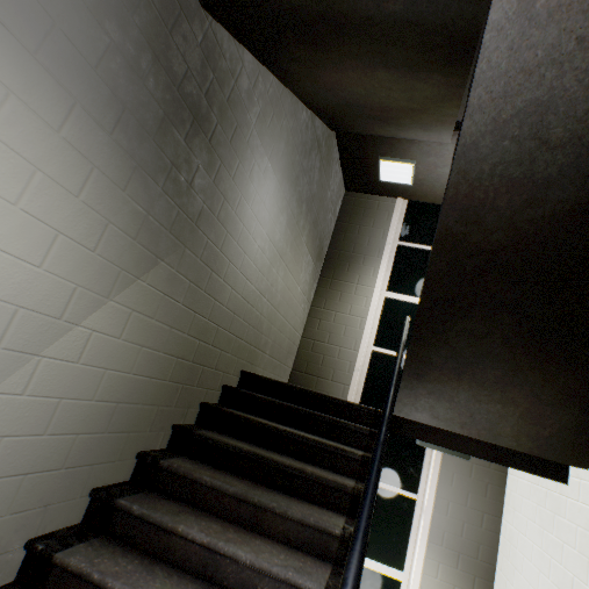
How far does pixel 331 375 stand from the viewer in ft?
17.4

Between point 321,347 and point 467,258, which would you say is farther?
point 321,347

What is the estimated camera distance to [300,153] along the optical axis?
3.97 meters

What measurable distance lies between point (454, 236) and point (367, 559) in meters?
4.51

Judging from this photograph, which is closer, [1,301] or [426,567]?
[1,301]

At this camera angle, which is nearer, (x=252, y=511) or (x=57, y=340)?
(x=57, y=340)

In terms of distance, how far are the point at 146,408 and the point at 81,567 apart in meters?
0.86

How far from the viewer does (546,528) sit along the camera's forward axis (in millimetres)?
3214

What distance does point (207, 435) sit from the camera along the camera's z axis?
2.70 m

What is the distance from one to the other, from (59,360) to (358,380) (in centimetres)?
415

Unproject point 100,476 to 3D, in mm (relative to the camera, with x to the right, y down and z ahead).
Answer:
(-1082, 1023, 2178)

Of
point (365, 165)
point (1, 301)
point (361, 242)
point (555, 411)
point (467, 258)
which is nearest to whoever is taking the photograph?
point (1, 301)

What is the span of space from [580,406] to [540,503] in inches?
65.7

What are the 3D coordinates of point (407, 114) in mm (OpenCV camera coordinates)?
(1091, -1731, 3477)

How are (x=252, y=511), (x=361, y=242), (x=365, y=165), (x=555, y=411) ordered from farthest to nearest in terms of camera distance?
(x=361, y=242) → (x=365, y=165) → (x=555, y=411) → (x=252, y=511)

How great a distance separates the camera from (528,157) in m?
1.58

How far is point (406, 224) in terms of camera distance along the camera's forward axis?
19.7 feet

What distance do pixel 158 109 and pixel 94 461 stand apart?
1916 millimetres

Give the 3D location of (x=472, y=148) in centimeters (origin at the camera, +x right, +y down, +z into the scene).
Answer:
(81, -67, 164)

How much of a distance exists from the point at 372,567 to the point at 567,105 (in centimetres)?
523

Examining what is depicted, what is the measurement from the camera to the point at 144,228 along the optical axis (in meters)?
2.06

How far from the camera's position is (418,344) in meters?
2.56

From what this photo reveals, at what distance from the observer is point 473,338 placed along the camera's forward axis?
7.70 feet
